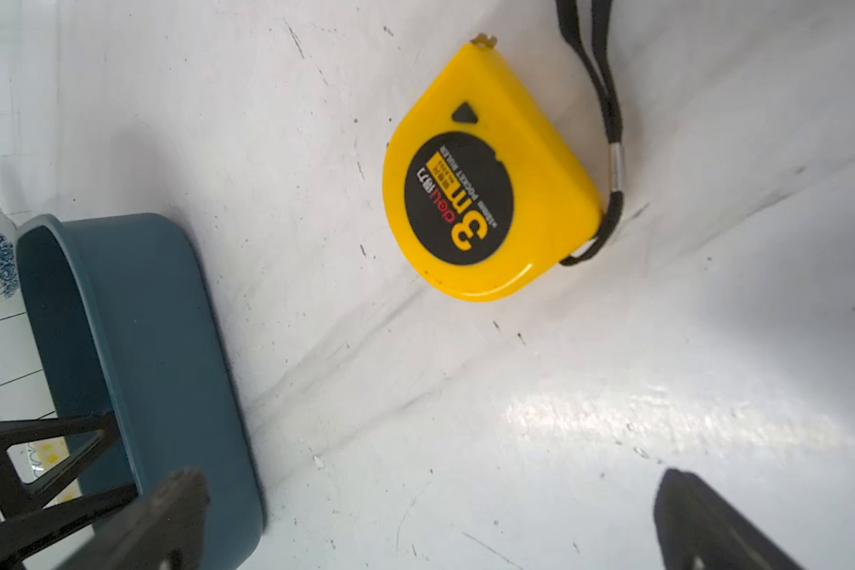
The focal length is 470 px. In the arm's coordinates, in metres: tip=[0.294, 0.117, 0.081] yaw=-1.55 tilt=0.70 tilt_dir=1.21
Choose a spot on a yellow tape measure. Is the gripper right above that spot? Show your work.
Yellow tape measure: pixel (475, 185)
Where the gripper would land: (571, 360)
Error right in the image ≈ -0.019 m
Error up in the image ≈ 0.052 m
Image right, in the arm's axes = (cos(yaw), sin(yaw)) = (cos(-1.55), sin(-1.55)) = (0.021, -1.000)
Image up, in the arm's axes = (-sin(yaw), cos(yaw)) = (1.000, 0.021)
Move = error right · image right + error up · image up = -0.019 · (0.021, -1.000) + 0.052 · (1.000, 0.021) = (0.052, 0.020) m
Target = tip + move = (0.294, 0.117) + (0.052, 0.020) = (0.346, 0.137) m
Distance to move = √(0.052² + 0.020²) = 0.056 m
Lined up (within 0.02 m)? 0.056 ≥ 0.02, so no
